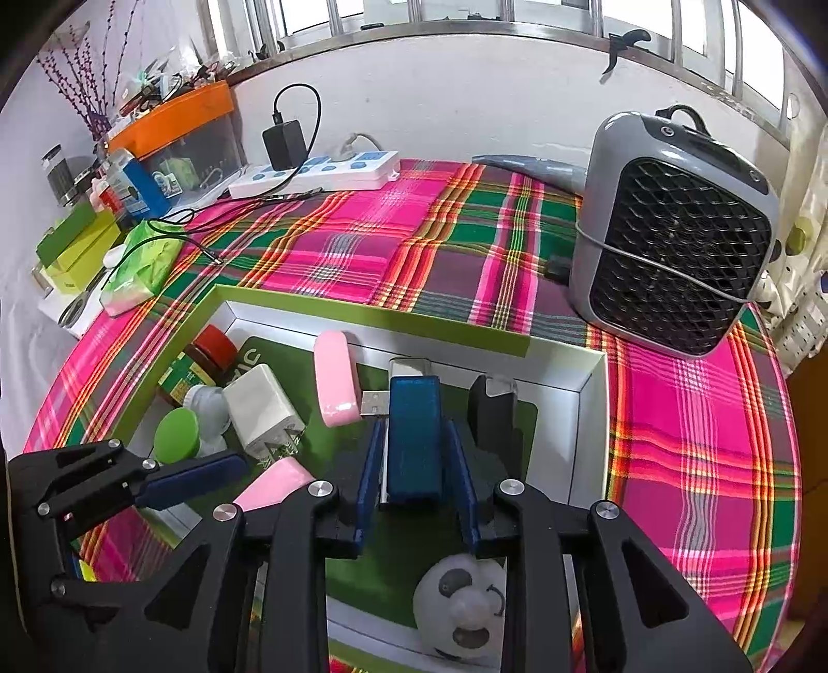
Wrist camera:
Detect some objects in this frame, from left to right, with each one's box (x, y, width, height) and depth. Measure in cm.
white power strip: [229, 151, 171, 47], 31.1 cm
black plastic part: [262, 120, 46, 51], 32.9 cm
black power adapter: [262, 83, 60, 108], 33.0 cm
pink eraser: [314, 331, 47, 96], 14.1 cm
black plastic part: [467, 374, 56, 105], 12.0 cm

